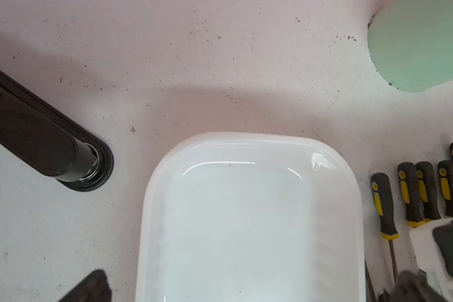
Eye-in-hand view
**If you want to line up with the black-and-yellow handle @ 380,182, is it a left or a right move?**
Right.

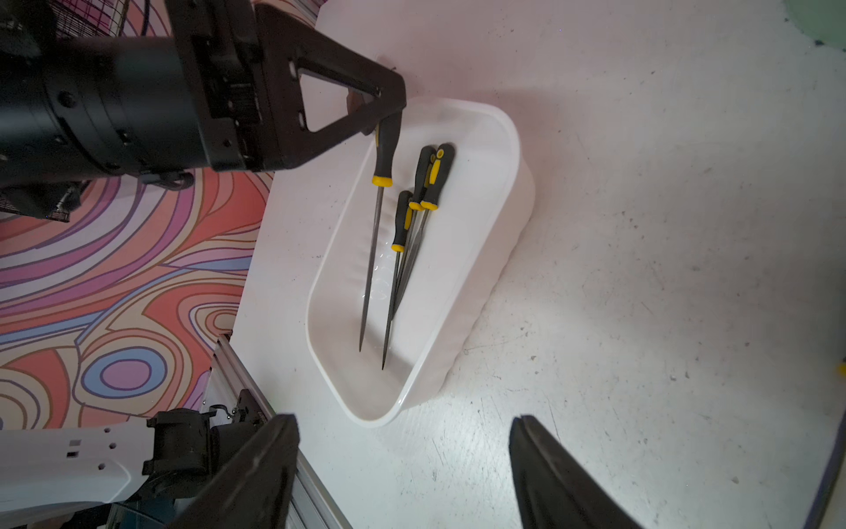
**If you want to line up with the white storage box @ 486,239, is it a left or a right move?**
Right.

